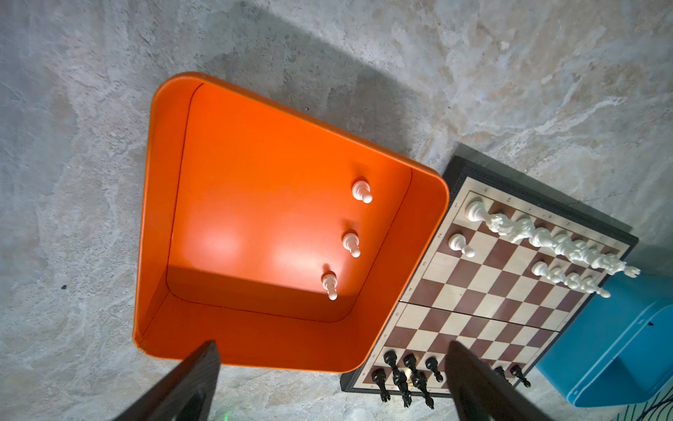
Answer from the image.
Left/right direction to push the white pawn at (456,241) to the orange tray at (251,208): left.
To reach the orange tray at (251,208), the bare brown square at (428,288) would have to move horizontally in the image, toward the left.
Looking at the image, the bare brown square at (428,288) is positioned relative to the orange tray at (251,208) in this vertical direction: down.
